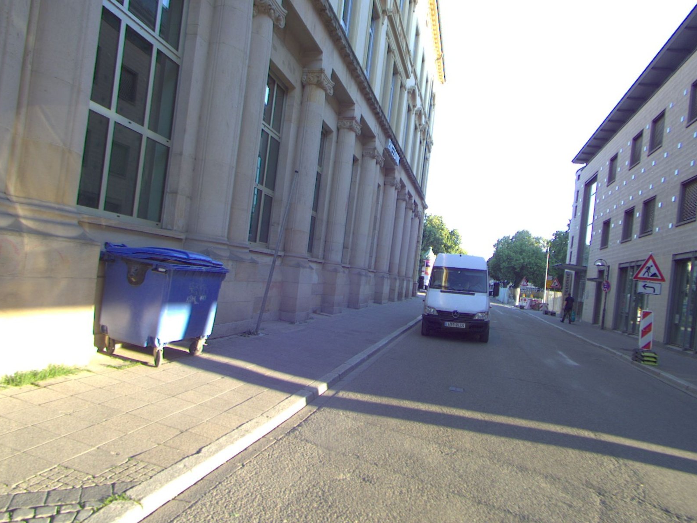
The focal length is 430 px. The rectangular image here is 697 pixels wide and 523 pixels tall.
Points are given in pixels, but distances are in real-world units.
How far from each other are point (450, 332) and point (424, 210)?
2183cm

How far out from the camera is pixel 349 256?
16.3 meters

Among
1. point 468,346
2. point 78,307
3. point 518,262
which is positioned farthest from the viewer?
point 518,262

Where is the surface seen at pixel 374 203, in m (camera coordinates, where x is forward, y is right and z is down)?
(17.23, 1.06, -2.24)

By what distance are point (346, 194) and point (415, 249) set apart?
1752cm

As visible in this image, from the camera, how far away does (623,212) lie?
21660 millimetres

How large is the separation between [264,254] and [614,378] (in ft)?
25.9

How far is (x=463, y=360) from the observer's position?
28.4 feet

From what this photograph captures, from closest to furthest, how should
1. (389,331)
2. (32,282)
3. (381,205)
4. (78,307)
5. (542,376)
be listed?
(32,282)
(78,307)
(542,376)
(389,331)
(381,205)

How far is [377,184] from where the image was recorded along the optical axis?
17.3m

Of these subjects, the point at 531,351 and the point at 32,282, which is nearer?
the point at 32,282

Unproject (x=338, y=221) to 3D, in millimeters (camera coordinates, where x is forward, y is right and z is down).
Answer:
(13489, -305, -1211)

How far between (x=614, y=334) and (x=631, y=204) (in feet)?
20.3

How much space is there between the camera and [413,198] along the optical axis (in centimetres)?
2703

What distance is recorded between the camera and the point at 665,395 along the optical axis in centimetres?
764

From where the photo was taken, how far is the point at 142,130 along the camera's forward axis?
249 inches

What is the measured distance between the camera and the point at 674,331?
15.3m

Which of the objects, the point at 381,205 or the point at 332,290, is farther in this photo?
the point at 381,205

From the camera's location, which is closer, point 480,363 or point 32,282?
point 32,282

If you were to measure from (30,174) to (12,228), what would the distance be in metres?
0.57

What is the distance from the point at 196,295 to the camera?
18.2 feet

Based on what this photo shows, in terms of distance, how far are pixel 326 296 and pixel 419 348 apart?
4336mm

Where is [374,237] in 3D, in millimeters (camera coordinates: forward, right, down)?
(20196, 1241, -1094)
